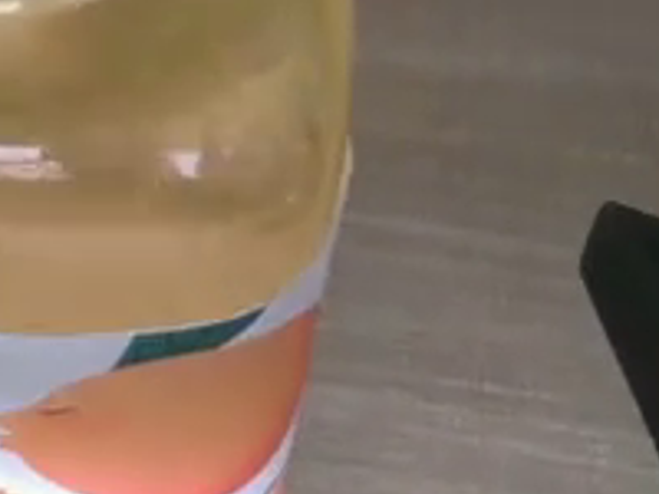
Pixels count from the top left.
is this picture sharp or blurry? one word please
blurry
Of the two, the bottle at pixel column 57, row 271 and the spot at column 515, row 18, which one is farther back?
the spot at column 515, row 18
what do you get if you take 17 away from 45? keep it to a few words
it's 28
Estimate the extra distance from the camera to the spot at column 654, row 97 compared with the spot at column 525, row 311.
around 4.0 cm
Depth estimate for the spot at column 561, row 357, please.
around 24.2 cm
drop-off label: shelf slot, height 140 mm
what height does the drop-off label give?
the label gives a height of 140 mm.
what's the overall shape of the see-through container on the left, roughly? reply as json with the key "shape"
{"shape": "cylinder"}
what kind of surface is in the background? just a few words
a greyish-brown, streaky surface
